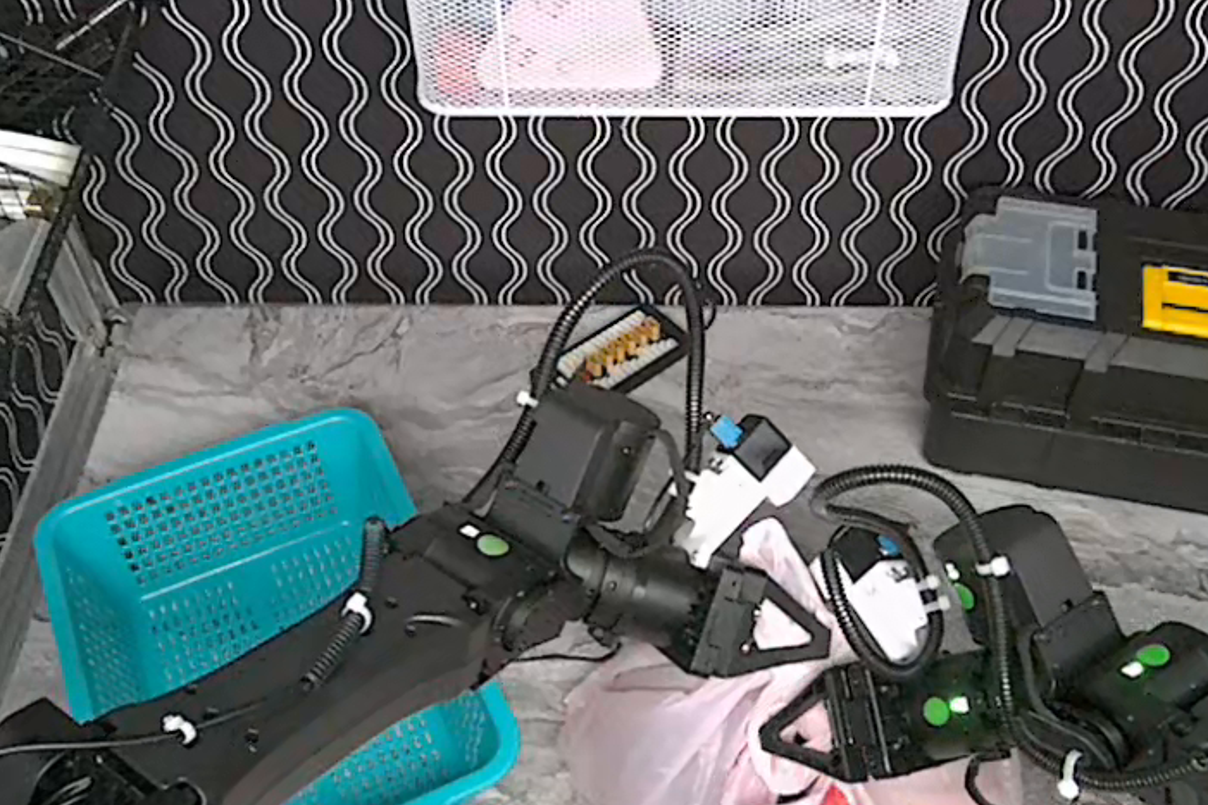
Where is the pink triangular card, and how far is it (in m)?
(540, 40), 0.889 m
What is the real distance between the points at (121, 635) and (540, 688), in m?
0.322
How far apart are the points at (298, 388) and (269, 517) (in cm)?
17.9
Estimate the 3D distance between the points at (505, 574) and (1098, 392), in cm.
55.2
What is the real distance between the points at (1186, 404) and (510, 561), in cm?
59.5
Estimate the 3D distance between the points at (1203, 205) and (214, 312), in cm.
93.0
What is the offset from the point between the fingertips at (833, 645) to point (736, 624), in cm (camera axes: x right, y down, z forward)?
-6.0, -1.8, -3.9
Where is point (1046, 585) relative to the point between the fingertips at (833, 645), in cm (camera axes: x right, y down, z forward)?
9.3, -4.7, -10.7
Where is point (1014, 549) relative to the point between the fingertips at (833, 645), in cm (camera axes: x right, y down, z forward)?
7.4, -6.6, -11.6
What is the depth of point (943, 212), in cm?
117.8
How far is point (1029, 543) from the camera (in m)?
0.652
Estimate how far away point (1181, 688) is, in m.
0.602
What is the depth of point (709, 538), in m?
0.723
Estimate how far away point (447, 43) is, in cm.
89.3
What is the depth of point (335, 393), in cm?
117.4
